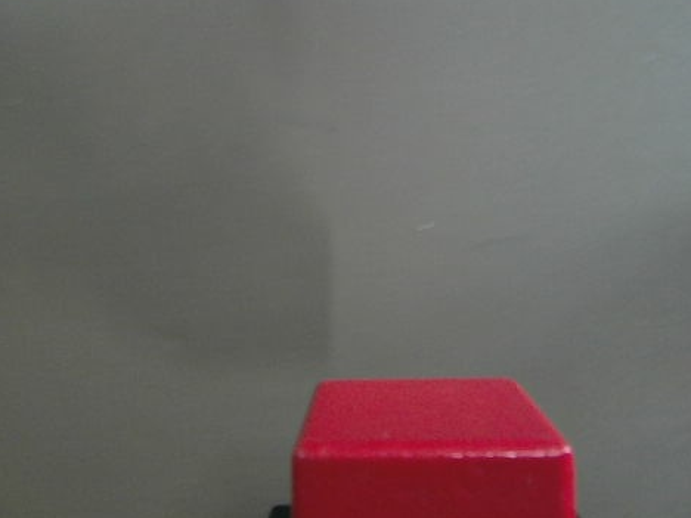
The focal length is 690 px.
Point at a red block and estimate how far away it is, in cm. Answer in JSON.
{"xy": [412, 450], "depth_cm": 12.9}
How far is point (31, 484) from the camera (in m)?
0.242
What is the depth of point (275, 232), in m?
0.246
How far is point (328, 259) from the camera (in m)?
0.248
